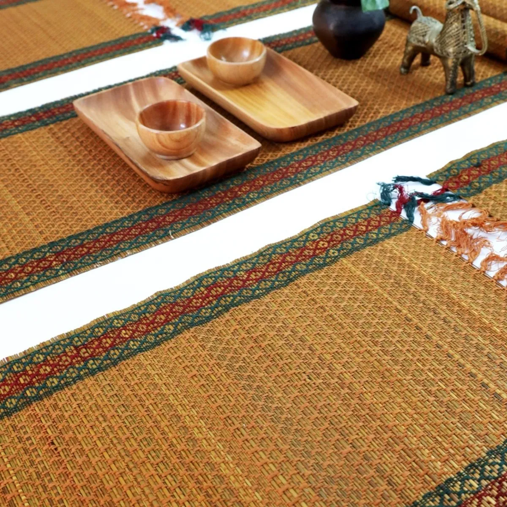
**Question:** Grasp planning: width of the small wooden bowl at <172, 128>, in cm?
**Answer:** 7.9cm, roughly.

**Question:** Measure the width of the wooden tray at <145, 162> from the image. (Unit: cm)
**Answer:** 12.0cm

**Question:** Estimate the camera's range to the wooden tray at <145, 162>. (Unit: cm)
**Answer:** Its depth is about 118.7cm.

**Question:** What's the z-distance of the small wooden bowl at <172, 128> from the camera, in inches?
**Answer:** I'd estimate 48.1in.

